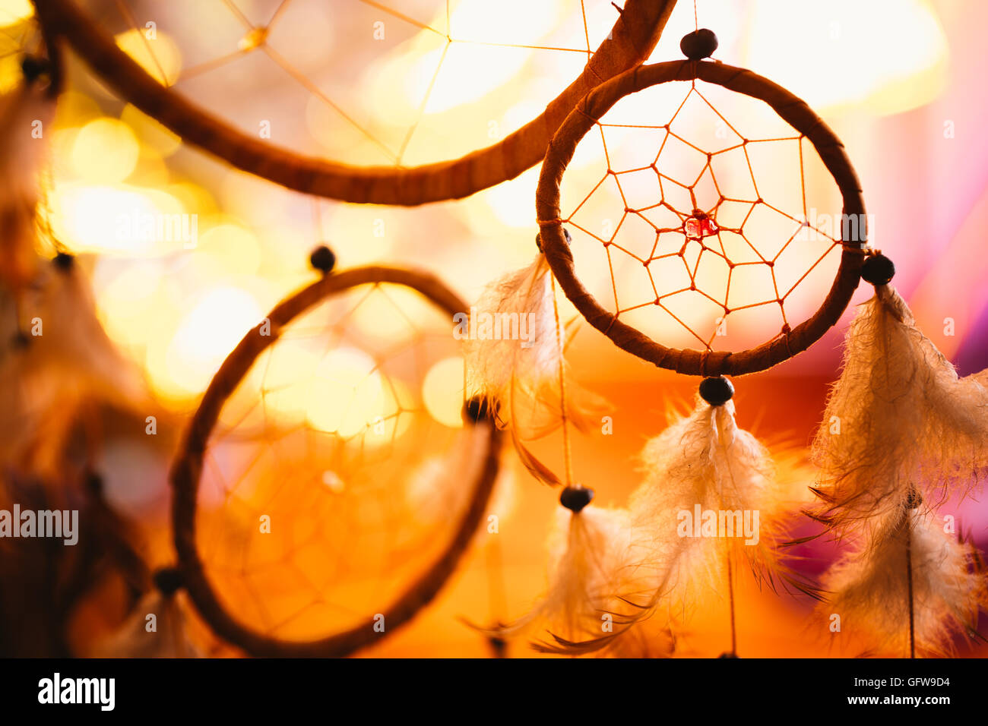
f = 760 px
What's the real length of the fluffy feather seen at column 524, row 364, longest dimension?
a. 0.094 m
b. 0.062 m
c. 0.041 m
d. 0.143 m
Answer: c
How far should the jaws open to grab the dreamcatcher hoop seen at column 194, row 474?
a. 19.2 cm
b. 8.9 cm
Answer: b
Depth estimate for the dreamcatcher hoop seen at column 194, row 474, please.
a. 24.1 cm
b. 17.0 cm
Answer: b
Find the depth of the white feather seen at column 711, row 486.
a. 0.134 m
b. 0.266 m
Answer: a
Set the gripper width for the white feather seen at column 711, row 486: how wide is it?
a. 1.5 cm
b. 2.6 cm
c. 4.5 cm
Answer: b
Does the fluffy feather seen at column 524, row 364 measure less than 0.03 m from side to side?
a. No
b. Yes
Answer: b
